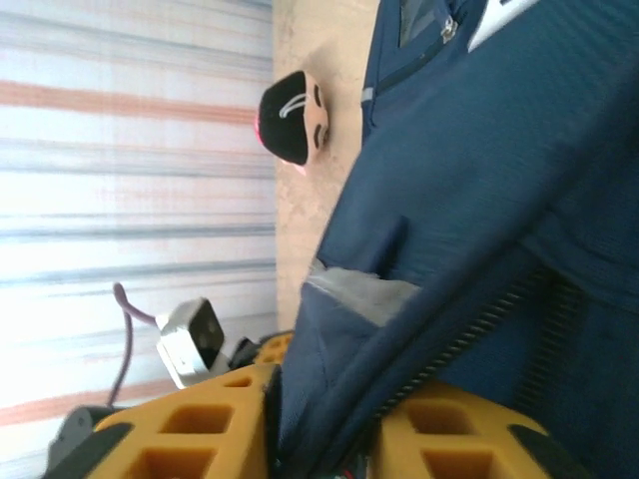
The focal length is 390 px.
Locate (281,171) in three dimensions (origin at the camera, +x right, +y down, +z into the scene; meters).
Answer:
(-0.073, -0.122, 0.705)

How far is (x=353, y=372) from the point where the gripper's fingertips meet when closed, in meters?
0.027

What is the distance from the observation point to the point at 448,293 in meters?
0.071

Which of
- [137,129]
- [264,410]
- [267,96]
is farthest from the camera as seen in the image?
[137,129]

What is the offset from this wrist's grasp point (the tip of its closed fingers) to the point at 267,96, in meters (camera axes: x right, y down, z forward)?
(-0.071, -0.219, 0.407)

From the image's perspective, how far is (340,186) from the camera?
51.0 centimetres

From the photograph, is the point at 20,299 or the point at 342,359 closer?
the point at 342,359

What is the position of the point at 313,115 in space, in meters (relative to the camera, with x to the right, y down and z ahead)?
(-0.011, -0.157, 0.496)

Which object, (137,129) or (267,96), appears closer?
(267,96)

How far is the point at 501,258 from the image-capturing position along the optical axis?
0.243 feet

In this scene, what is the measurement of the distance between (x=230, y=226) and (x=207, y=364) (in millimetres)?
517

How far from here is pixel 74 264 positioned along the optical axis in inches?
26.27

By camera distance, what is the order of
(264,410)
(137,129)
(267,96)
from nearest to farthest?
(264,410), (267,96), (137,129)

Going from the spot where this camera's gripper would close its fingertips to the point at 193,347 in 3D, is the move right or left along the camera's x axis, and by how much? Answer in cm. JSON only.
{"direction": "left", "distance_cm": 8.7}

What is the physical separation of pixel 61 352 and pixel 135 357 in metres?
0.119

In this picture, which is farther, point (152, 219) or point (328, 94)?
point (152, 219)

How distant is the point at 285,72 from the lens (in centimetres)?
66.8

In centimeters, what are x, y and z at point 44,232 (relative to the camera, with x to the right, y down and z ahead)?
(-46.2, -1.1, 64.4)

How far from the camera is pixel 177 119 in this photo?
2.332 feet

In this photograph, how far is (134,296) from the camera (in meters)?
0.708

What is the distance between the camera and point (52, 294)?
65.8 cm

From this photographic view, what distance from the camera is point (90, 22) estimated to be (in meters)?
0.636

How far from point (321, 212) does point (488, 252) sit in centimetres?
49.5

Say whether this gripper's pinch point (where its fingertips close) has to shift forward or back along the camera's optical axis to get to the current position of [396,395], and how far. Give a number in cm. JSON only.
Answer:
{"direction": "back", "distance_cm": 2.4}

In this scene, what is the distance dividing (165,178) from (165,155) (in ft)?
0.136

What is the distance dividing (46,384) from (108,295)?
179 mm

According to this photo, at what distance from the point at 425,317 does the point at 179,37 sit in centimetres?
77.9
